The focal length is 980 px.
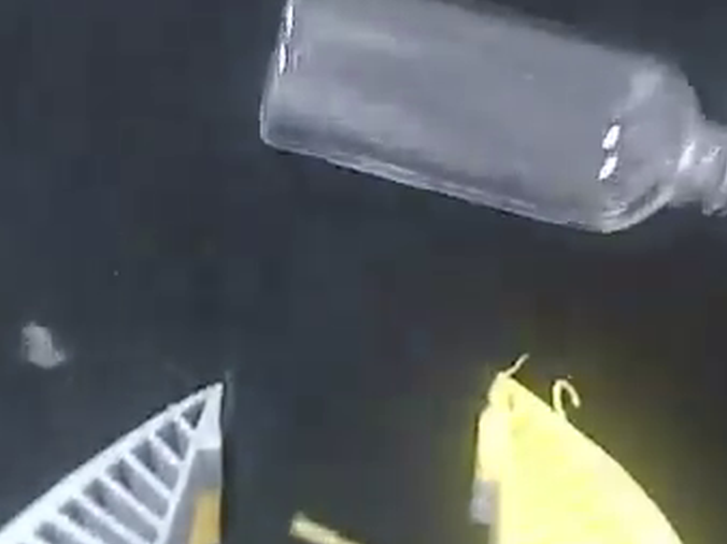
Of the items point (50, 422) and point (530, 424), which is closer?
point (530, 424)

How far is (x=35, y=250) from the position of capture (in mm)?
230

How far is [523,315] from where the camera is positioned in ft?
0.783

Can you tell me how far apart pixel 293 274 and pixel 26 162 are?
0.069 m

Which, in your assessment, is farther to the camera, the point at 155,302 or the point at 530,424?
the point at 155,302

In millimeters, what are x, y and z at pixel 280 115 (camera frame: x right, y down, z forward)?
(-18, -35, 214)

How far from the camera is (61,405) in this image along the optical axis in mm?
225

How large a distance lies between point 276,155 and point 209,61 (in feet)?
0.094

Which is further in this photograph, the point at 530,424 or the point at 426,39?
the point at 426,39

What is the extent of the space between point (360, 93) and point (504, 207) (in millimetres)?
50

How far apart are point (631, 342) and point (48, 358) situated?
13.9 cm

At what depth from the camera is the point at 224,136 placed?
23.8 cm

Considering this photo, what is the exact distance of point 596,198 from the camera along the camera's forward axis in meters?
0.222

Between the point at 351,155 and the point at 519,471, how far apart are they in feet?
0.413

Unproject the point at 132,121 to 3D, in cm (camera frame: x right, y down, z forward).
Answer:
(-5.6, -3.7, 23.6)

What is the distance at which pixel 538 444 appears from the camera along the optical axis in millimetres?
120

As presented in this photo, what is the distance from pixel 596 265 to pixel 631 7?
0.222ft

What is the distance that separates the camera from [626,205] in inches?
8.77

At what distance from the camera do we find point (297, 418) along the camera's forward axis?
231mm

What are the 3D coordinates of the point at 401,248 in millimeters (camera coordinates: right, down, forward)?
(9, -6, 238)

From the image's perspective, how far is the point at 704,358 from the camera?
24.1cm
